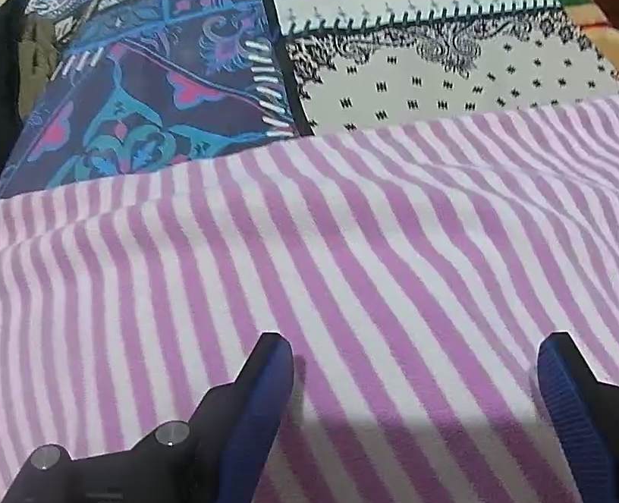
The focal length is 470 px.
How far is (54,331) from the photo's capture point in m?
0.172

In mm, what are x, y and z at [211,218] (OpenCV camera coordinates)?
(-39, -13, 180)

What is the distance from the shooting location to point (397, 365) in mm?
143

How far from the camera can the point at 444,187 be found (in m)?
0.176

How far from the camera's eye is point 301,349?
151 mm

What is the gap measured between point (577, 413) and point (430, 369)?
6.2cm

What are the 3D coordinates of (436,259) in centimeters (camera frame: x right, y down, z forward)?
(4.6, 0.3, 16.4)

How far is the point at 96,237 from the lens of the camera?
0.606ft

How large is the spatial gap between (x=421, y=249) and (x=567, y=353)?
0.077 m

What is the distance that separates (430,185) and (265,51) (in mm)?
154

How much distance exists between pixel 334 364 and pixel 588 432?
0.278 ft

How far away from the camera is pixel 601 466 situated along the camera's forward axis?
6.6cm

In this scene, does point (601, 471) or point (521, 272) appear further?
point (521, 272)

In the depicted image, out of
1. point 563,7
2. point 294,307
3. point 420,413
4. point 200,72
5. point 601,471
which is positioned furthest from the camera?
point 563,7

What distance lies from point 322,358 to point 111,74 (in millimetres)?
220

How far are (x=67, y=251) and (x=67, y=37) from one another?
0.312 m

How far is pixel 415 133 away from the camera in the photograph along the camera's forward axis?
0.223m

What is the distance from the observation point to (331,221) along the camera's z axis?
0.171 metres

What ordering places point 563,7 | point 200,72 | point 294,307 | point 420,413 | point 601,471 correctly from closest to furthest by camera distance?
point 601,471 → point 420,413 → point 294,307 → point 200,72 → point 563,7

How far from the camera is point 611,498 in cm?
5.8

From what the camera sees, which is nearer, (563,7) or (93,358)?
(93,358)

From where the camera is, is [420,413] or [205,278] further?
[205,278]

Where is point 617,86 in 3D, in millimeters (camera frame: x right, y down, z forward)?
(209, -115, 256)
